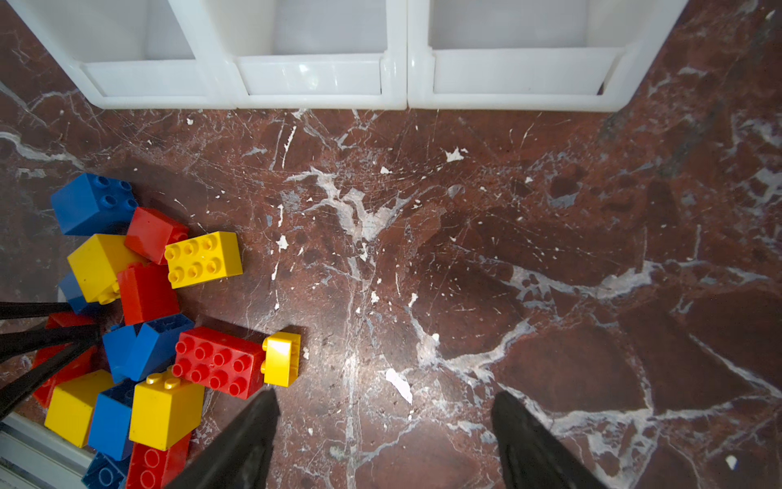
Query: If someone at the camera is told to take the leftmost of the two, which do they pick, the blue brick near (93, 204) or the small yellow brick near (283, 343)?
Result: The blue brick
Query: Cutting a strip off one side of this photo to lose the square yellow brick near (74, 398) but keep the small yellow brick near (283, 343), which side should I cut, left or right?
Result: Left
Query: Which side of centre, left or right, is the only one the square yellow brick near (74, 398) is absent from?
Result: Right
